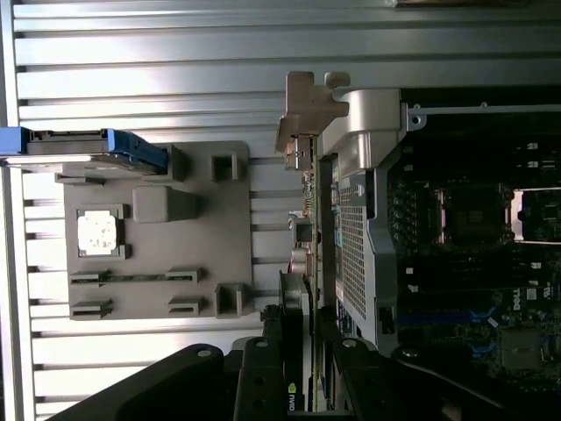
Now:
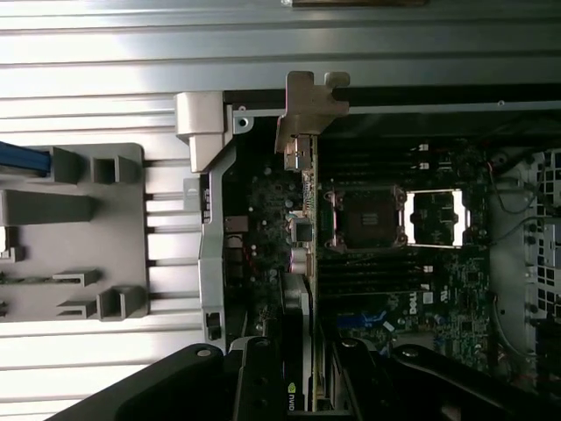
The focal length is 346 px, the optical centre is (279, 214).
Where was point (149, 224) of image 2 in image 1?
[253, 221]
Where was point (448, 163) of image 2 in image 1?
[551, 161]
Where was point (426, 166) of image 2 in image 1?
[535, 164]
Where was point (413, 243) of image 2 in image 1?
[521, 240]
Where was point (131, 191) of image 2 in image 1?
[236, 189]
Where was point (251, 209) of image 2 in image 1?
hidden
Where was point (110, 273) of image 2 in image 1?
[213, 271]
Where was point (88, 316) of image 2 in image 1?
[199, 313]
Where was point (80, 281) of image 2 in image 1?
[192, 278]
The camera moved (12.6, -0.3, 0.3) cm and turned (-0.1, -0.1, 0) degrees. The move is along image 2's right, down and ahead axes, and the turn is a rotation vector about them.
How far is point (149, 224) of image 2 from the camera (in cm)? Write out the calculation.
Same point in image 1: (253, 221)
Lens distortion: small
Without the rotation = (253, 221) rotated by (0.1, 0.1, 0) degrees = (254, 220)
Disparity in x = 254 - 149 = 105 px
Pixels from centre = 254 - 279 = -25 px
Depth = (focal length * move right - pixels from centre * move ahead) / disparity = (346 * 12.6 - (-25) * 0.3) / 105 = (4359.6 - (-7.5)) / 105 = 4367.1 / 105 = 41.6 cm
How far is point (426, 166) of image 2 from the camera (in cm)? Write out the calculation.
Same point in image 1: (535, 164)
Lens distortion: small
Without the rotation = (535, 164) rotated by (0.1, 0.1, 0) degrees = (536, 163)
Disparity in x = 536 - 426 = 110 px
Pixels from centre = 536 - 279 = 257 px
Depth = (focal length * move right - pixels from centre * move ahead) / disparity = (346 * 12.6 - 257 * 0.3) / 110 = (4359.6 - 77.1) / 110 = 4282.5 / 110 = 38.9 cm
